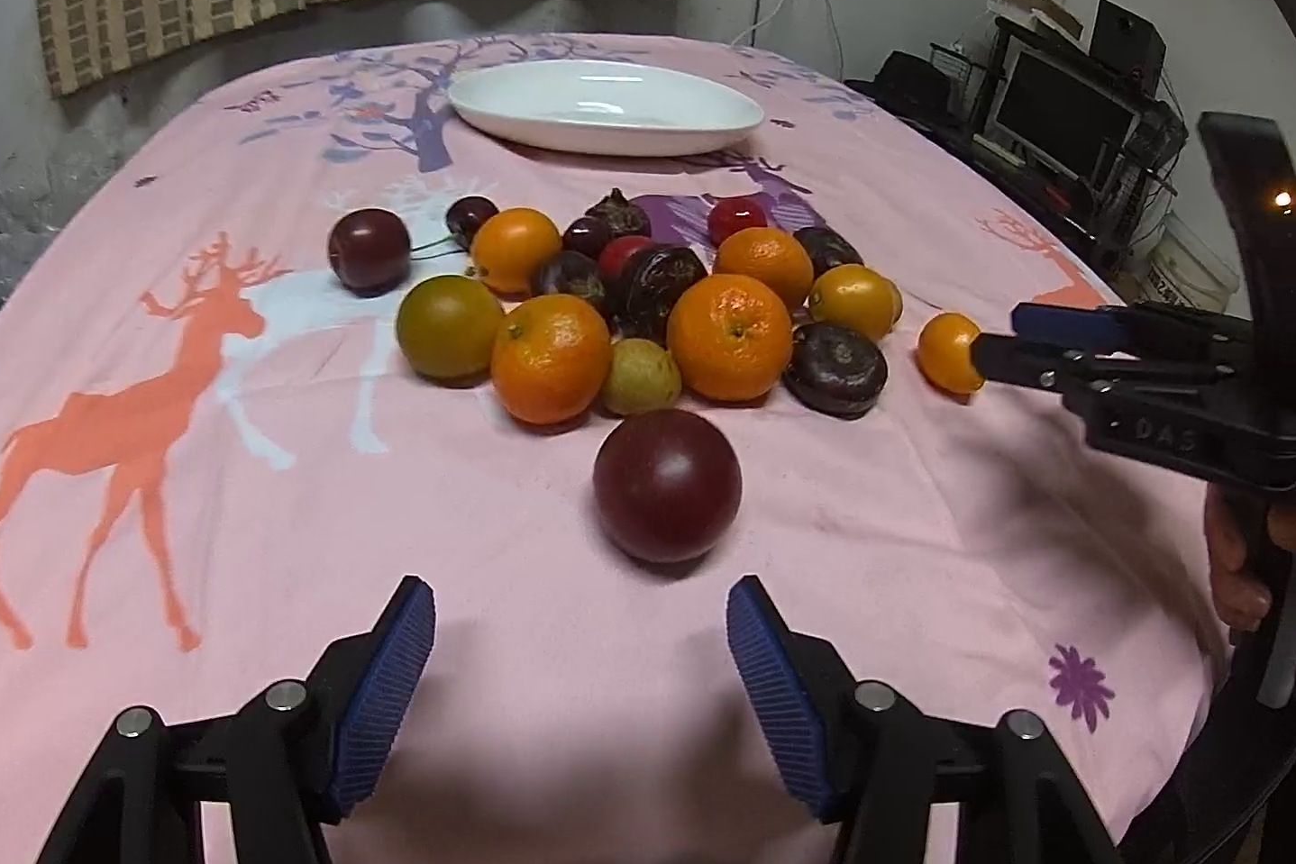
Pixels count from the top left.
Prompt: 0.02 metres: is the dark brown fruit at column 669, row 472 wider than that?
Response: yes

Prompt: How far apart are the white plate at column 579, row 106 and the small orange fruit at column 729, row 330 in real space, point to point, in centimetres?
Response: 36.2 centimetres

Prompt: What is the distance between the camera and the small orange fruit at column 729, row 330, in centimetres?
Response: 17.5 centimetres

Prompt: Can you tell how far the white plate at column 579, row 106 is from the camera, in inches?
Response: 16.6 inches

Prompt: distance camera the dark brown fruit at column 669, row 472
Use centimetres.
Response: 13.8 centimetres

